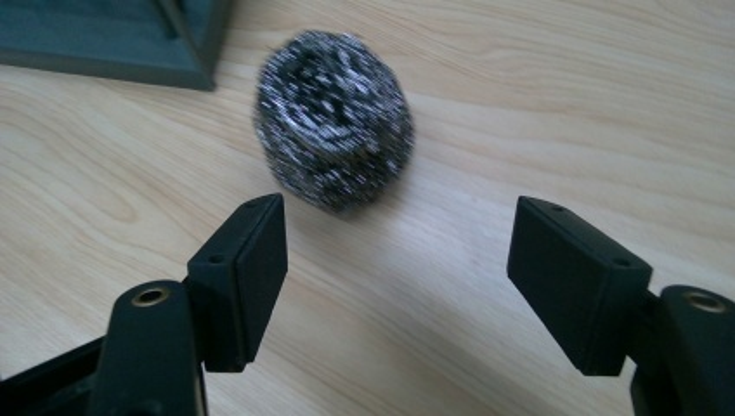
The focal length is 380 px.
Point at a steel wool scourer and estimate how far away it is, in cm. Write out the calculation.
Location: (335, 130)
Edge pixels: (268, 59), (391, 182)
Span in the image = √((391 - 268)² + (182 - 59)²) = 174 px
True span ≈ 6.2 cm
Distance from the camera = focal length × true span / span in the image = 380 × 6.2 / 174 = 13.5 cm
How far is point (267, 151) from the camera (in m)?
0.138
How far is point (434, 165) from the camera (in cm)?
16.5
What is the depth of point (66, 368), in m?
0.060
